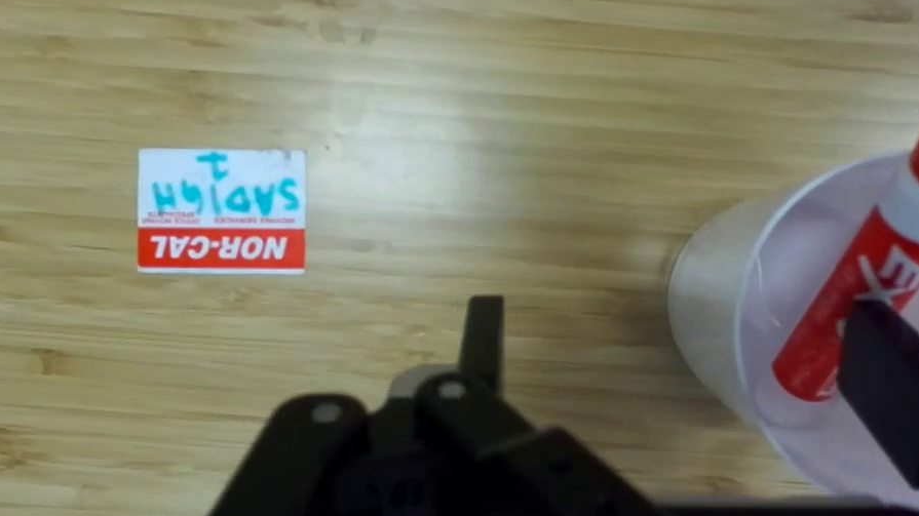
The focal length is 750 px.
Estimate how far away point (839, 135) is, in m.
0.239
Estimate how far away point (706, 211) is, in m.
0.238
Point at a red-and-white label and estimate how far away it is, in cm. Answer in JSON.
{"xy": [223, 198], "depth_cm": 23.2}
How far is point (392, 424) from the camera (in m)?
0.119
